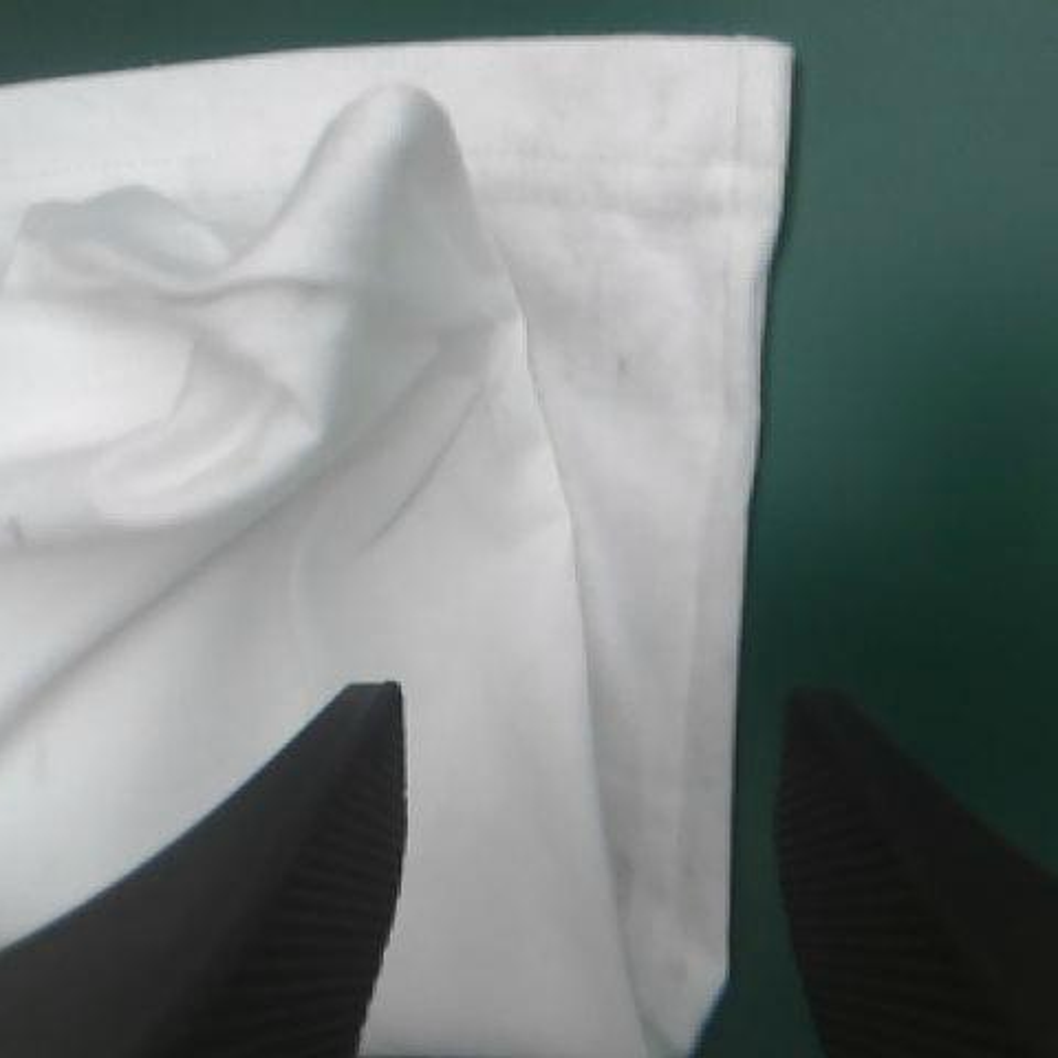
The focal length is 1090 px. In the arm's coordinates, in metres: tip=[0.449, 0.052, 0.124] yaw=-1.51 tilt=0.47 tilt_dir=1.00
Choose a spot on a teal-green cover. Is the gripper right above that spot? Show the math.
Teal-green cover: at (1023, 441)
Going straight down, the gripper lands at: (706, 665)
Gap right in the picture ≈ 0.042 m
Gap up in the picture ≈ 0.035 m
Picture right, in the arm's axes = (cos(yaw), sin(yaw)) = (cos(-1.51), sin(-1.51)) = (0.061, -0.998)
Picture up, in the arm's axes = (-sin(yaw), cos(yaw)) = (0.998, 0.061)
Move = gap right * picture right + gap up * picture up = 0.042 * (0.061, -0.998) + 0.035 * (0.998, 0.061) = (0.037, -0.040) m
New position = tip + move = (0.449, 0.052) + (0.037, -0.040) = (0.486, 0.012) m
Distance to move = sqrt(0.037^2 + (-0.040)^2) = 0.054 m
Lined up (within 0.02 m)? 0.054 >= 0.02, so no
